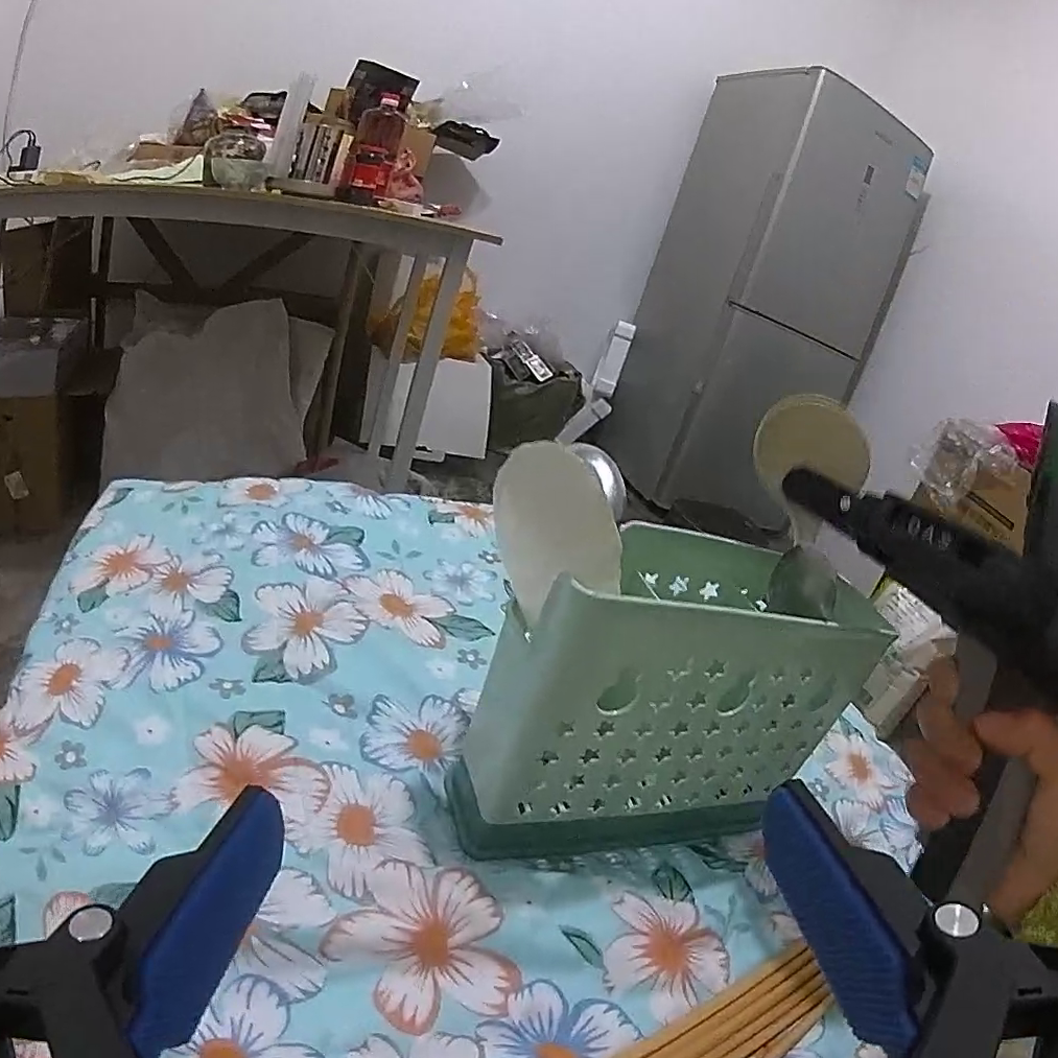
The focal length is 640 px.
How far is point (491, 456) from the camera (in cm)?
205.5
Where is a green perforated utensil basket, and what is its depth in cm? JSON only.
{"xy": [652, 711], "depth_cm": 25.1}
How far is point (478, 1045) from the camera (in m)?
0.196
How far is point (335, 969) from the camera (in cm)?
20.1
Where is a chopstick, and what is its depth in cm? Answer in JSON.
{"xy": [791, 1036], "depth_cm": 22.6}
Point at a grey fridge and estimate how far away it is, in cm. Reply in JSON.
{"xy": [791, 231], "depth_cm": 158.0}
